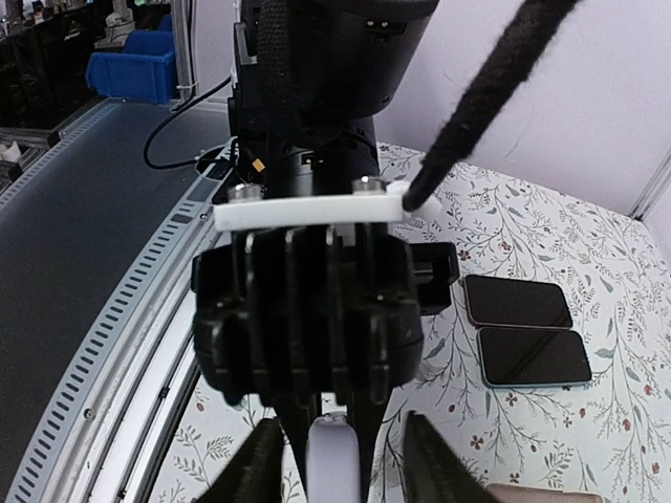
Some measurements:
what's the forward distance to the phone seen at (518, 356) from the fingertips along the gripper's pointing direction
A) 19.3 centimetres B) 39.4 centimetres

A

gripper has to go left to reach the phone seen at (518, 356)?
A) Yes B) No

B

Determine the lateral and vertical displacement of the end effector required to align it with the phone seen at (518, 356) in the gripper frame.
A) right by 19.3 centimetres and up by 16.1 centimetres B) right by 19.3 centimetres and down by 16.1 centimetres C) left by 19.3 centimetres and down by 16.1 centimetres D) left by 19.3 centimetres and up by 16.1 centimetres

B

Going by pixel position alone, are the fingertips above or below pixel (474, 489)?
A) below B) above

B

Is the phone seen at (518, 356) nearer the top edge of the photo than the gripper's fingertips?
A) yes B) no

A

